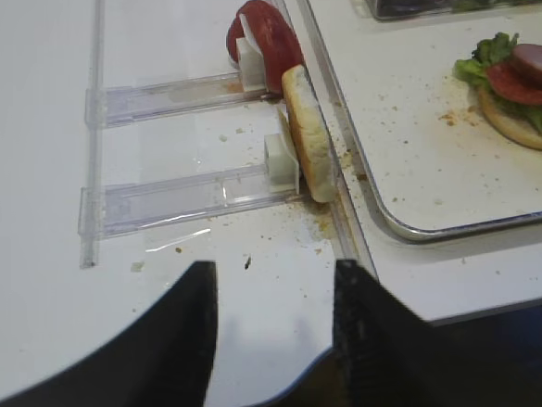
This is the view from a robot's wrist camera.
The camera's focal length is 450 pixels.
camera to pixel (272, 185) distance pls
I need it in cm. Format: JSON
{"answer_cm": 36.4}
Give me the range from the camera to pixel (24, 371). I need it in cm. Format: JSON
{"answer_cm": 30.5}
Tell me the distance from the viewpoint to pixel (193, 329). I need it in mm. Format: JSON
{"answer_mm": 90}
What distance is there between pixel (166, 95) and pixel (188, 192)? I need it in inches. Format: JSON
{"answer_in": 4.5}
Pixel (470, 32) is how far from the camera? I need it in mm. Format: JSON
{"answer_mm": 457}
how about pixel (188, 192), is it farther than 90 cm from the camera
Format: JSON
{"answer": false}
